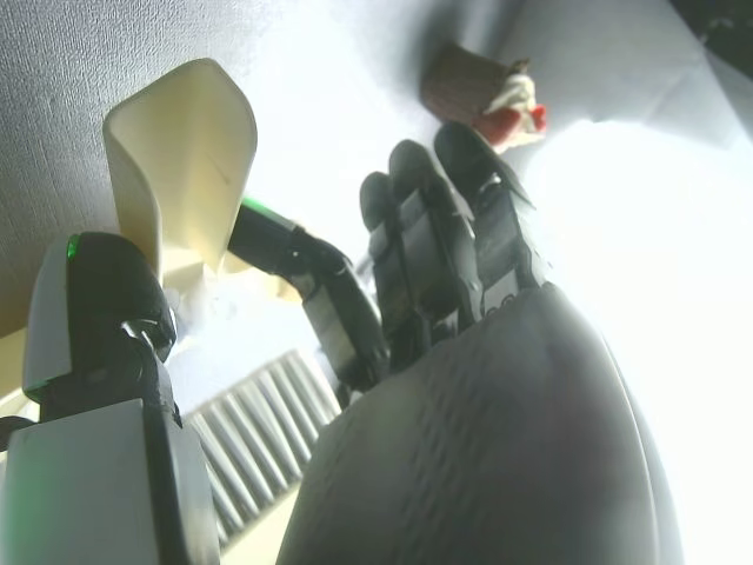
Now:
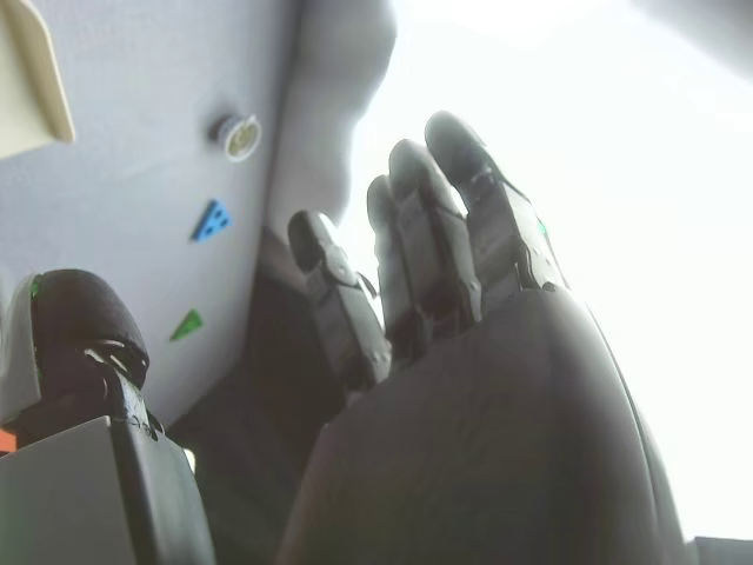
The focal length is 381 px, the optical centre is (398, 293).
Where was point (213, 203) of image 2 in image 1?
hidden
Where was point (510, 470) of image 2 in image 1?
on the gripper
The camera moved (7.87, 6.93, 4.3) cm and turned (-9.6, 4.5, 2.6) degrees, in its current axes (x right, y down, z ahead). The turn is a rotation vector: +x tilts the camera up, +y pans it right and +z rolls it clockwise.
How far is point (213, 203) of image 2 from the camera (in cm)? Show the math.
Match in image 1: hidden, so can't triangulate
Estimated depth ≈ 40.2 cm
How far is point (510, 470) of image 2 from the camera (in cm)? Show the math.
Match in image 1: it moves with the camera, so can't triangulate
Estimated depth ≈ 5.8 cm
